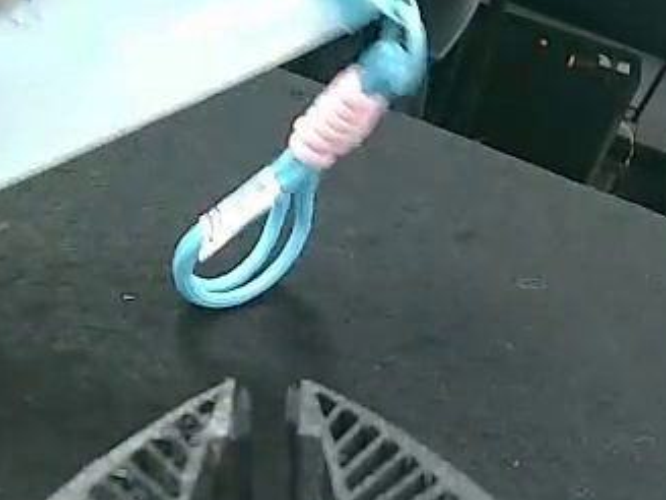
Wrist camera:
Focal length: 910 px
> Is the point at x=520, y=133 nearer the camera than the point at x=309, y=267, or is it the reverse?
The point at x=309, y=267
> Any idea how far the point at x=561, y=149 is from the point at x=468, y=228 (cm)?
118.7 centimetres
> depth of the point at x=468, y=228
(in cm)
37.3 centimetres
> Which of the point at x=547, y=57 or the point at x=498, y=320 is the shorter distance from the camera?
The point at x=498, y=320
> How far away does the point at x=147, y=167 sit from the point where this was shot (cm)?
35.9 centimetres
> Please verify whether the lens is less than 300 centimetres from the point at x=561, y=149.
Yes
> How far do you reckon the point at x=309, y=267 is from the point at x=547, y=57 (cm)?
119.1 centimetres
